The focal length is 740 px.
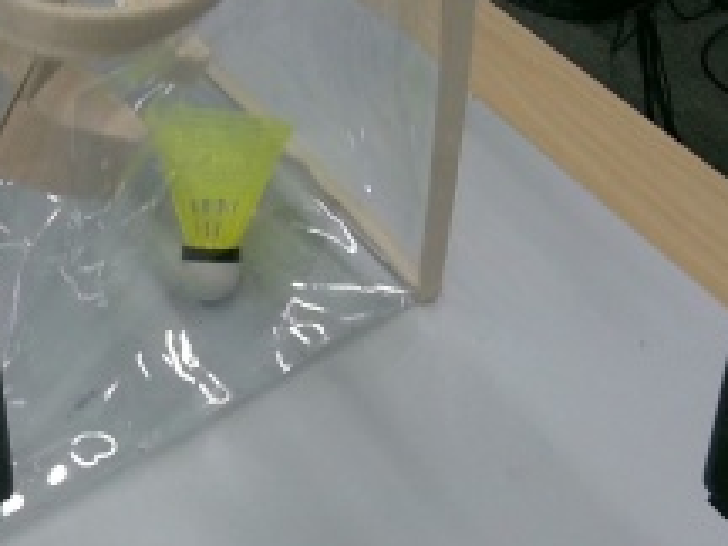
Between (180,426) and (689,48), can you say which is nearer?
(180,426)

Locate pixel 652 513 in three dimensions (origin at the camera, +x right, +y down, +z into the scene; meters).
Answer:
(0.113, 0.095, 0.295)

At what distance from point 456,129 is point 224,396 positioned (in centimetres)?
14.2

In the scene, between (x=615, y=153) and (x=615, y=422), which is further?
(x=615, y=153)

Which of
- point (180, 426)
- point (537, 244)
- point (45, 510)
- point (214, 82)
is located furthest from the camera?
point (214, 82)

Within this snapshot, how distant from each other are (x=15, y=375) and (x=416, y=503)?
0.174m

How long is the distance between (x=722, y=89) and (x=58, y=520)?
155.7 centimetres

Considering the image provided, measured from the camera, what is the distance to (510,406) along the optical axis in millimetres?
317

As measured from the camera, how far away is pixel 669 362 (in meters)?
0.340

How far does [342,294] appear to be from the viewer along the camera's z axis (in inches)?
13.38

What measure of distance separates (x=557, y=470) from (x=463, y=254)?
4.43 inches

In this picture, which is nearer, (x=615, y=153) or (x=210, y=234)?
(x=210, y=234)

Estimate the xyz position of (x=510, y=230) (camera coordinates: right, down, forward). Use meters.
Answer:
(0.072, -0.021, 0.375)

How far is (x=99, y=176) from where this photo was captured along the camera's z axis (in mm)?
248

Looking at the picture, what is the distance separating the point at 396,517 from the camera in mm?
281

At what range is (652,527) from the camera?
0.292 meters

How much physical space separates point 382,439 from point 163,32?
7.89 inches

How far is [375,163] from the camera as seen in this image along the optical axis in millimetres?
390

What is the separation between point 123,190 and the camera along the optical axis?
36.3 centimetres

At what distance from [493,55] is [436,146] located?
245mm

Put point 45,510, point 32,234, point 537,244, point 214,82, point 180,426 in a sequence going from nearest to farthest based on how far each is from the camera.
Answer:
point 45,510 → point 180,426 → point 32,234 → point 537,244 → point 214,82

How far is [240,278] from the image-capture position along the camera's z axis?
339 mm

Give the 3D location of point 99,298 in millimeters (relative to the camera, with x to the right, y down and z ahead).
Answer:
(-120, 11, 322)
